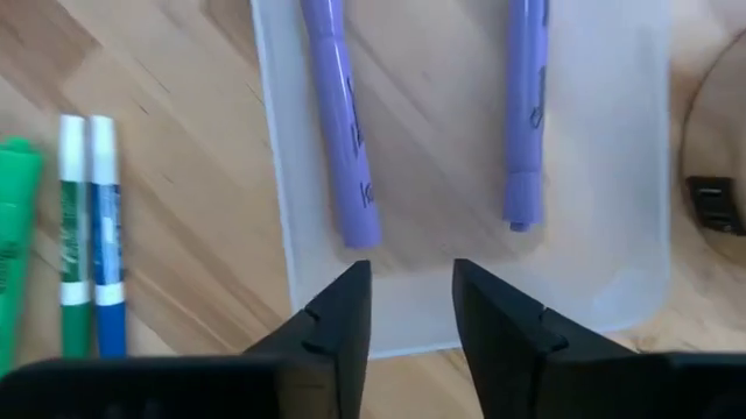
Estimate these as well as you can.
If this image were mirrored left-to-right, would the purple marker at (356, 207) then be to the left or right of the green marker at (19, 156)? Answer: left
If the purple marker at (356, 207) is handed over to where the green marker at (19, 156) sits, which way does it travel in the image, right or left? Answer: left
